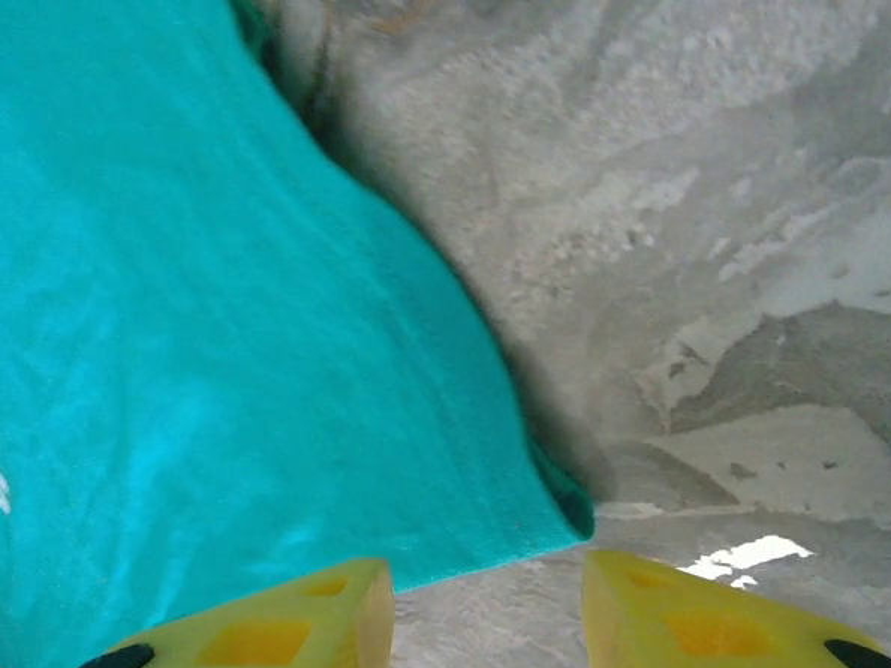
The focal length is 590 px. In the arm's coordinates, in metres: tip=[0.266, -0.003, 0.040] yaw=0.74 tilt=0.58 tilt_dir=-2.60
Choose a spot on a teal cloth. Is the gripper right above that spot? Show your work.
Teal cloth: at (258, 393)
Spot straight below the gripper: (559, 503)
Error right in the picture ~ -0.089 m
Error up in the picture ~ 0.006 m
Picture right, in the arm's axes = (cos(yaw), sin(yaw)) = (cos(0.74), sin(0.74)) = (0.738, 0.674)
Picture up, in the arm's axes = (-sin(yaw), cos(yaw)) = (-0.674, 0.738)
Move = error right * picture right + error up * picture up = -0.089 * (0.738, 0.674) + 0.006 * (-0.674, 0.738) = (-0.070, -0.056) m
Target = tip + move = (0.266, -0.003) + (-0.070, -0.056) = (0.196, -0.059) m
Length of the move = sqrt((-0.070)**2 + (-0.056)**2) = 0.090 m
Lined up (within 0.02 m)? 0.090 >= 0.02, so no
